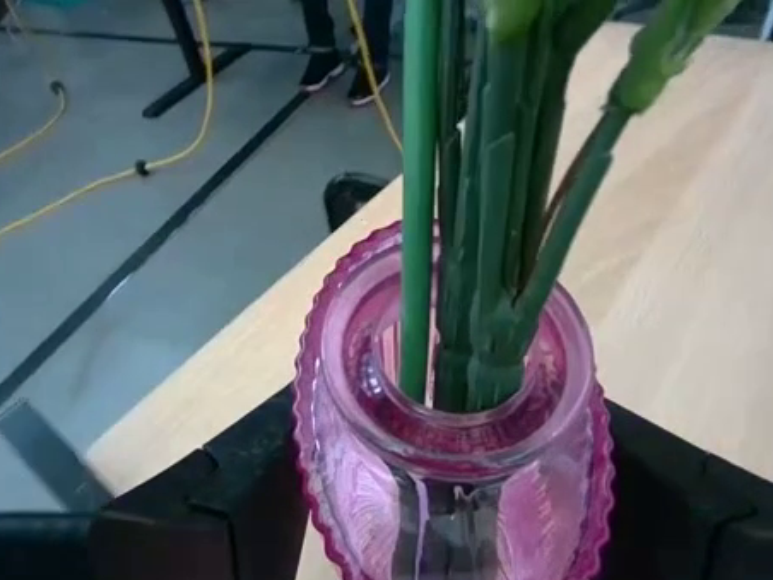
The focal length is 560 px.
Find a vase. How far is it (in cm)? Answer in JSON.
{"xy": [460, 498], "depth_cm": 6.8}
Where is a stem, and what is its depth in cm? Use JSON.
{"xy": [419, 255], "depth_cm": 6.6}
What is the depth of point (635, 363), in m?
0.181
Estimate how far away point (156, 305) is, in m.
1.736
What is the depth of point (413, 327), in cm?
7.0
